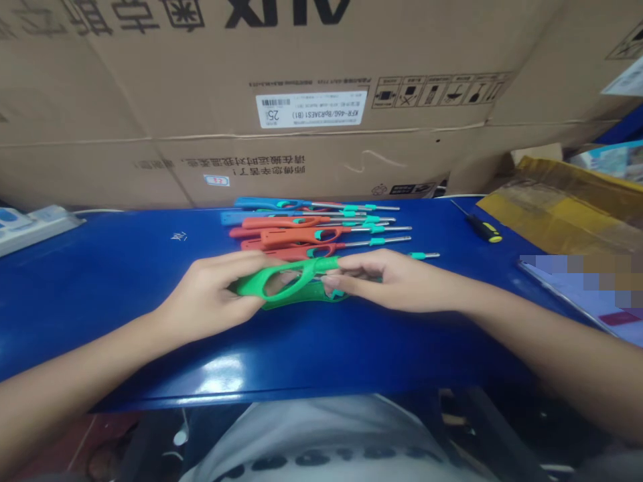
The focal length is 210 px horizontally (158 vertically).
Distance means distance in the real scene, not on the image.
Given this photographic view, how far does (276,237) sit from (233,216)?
113 millimetres

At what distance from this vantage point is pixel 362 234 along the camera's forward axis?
15.32 inches

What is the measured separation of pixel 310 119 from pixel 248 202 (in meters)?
0.203

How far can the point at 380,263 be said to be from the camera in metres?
0.203

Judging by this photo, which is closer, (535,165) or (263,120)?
(263,120)

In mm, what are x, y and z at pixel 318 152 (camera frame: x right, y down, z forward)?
(-6, -193, 355)

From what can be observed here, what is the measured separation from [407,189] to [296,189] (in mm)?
230

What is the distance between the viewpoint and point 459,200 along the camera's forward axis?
486 millimetres

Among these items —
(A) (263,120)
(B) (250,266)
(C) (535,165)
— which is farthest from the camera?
(C) (535,165)

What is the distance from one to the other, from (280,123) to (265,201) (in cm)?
16.6

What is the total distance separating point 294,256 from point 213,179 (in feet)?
0.797

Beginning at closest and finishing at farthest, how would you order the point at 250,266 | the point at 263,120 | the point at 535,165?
1. the point at 250,266
2. the point at 263,120
3. the point at 535,165

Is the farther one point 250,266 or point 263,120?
point 263,120

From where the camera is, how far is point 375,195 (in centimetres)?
47.0

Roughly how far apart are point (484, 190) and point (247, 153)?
0.503 meters

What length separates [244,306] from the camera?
171 mm

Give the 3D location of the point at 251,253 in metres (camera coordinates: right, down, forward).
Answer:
(-0.065, 0.016, 0.191)

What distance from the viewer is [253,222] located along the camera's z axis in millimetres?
348

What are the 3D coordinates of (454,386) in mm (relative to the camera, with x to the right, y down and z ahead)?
(187, 274, 331)

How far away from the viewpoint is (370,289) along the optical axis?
196 mm

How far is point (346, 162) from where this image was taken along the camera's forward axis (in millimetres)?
381

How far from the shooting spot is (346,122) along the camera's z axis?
314mm
